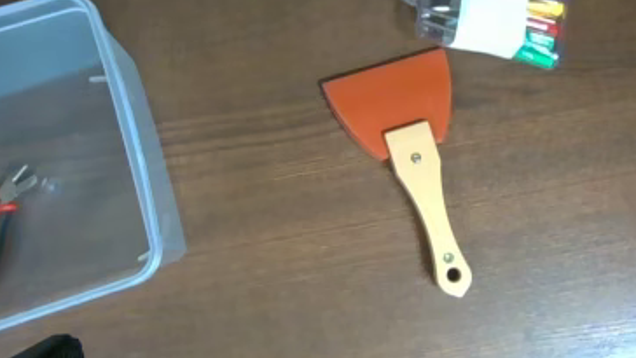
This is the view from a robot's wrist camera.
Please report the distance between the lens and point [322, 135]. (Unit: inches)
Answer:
17.2 in
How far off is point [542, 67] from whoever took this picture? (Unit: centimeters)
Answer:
42.3 cm
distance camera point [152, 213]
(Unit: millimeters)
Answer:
340 mm
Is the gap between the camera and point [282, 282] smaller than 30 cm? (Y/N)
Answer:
N
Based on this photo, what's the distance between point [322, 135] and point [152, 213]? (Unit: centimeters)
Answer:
14.9 cm
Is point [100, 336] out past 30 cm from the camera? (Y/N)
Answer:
Y
